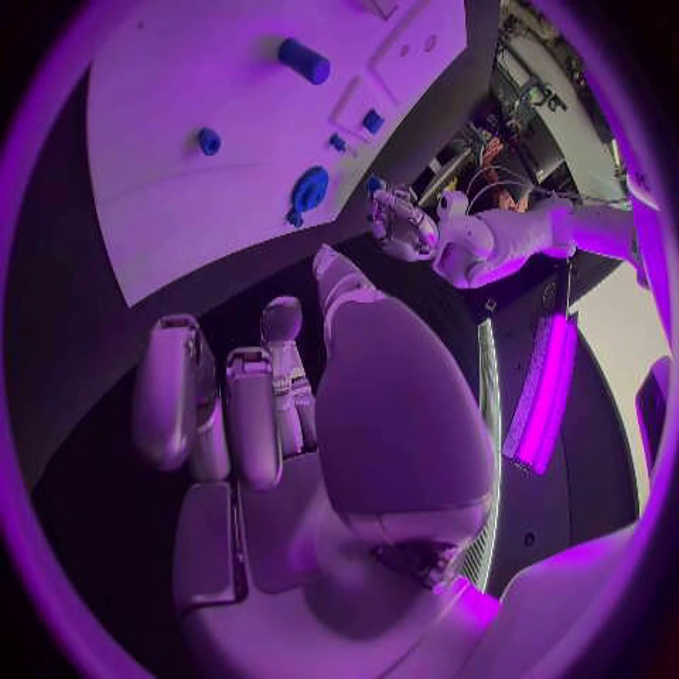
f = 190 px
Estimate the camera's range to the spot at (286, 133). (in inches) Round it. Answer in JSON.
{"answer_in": 5}
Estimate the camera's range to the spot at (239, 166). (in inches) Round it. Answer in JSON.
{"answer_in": 5}
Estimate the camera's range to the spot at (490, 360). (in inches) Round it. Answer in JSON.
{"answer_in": 65}
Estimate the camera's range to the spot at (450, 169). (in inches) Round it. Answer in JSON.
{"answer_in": 48}
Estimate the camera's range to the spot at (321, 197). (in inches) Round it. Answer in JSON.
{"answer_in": 10}
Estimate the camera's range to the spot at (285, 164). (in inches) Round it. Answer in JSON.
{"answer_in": 7}
